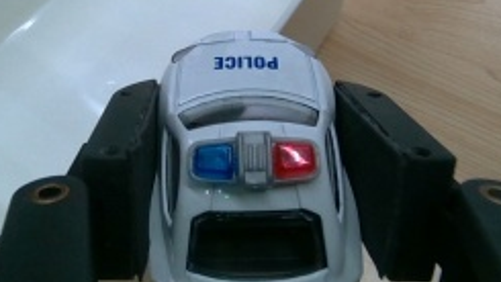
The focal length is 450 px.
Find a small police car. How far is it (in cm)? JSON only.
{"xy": [254, 258], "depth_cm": 7.8}
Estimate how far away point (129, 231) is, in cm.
7.3
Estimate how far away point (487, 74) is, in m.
0.234
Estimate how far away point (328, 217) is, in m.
0.079
